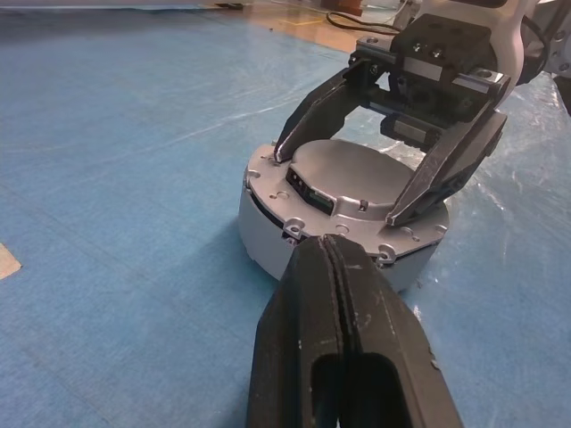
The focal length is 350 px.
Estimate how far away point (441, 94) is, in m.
0.17
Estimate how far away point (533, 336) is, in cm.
15.9
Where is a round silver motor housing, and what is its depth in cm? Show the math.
Location: (340, 186)
Opposite edges: (240, 202), (447, 222)
Span in pixels = √((447 - 240)² + (222 - 202)²) = 208 px
Real span ≈ 8.8 cm
Distance = focal length · real span / span in pixels = 350 · 8.8 / 208 = 14.8 cm
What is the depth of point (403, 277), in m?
0.14
